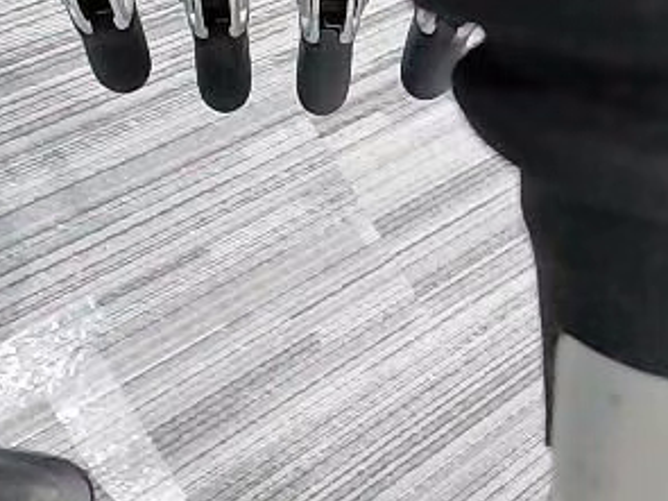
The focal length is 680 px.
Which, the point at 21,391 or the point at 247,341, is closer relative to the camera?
the point at 21,391

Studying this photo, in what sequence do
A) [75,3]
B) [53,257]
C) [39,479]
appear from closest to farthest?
[75,3]
[39,479]
[53,257]

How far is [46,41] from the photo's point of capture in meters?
0.599

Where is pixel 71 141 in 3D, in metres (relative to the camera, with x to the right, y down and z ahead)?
(-0.228, -0.094, 0.582)

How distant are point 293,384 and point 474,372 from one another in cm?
17.5

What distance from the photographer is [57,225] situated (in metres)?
0.560

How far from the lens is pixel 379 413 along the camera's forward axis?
0.609 m

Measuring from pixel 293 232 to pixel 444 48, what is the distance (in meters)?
0.451

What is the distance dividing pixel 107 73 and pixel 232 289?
42.8cm

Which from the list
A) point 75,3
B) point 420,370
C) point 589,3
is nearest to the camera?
point 589,3

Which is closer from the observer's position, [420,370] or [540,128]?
[540,128]

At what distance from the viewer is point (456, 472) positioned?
61.7cm

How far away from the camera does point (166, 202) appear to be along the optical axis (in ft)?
1.955

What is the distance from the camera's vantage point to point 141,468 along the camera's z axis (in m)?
0.536

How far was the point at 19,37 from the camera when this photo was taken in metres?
0.592

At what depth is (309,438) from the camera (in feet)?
1.917

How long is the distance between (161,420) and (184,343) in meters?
0.066

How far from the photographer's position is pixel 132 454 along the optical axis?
0.536 metres

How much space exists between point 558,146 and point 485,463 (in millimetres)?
608

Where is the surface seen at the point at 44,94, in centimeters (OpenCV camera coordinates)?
(-25.3, -13.6, 58.5)

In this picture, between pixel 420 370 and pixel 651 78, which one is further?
pixel 420 370

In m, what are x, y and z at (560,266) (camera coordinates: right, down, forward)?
(0.024, 0.002, 0.076)

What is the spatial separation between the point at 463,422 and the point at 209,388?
235 millimetres
